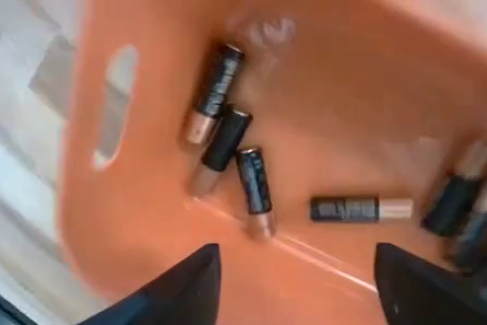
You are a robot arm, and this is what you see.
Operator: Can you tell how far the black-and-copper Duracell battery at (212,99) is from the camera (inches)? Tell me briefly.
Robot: The distance from the camera to the black-and-copper Duracell battery at (212,99) is 6.3in.
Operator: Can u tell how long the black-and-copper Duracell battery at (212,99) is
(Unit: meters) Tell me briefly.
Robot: The object referred to as the black-and-copper Duracell battery at (212,99) is roughly 0.049m long.
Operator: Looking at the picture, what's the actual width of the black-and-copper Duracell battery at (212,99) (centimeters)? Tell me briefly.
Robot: The estimated width of the black-and-copper Duracell battery at (212,99) is 1.3cm.
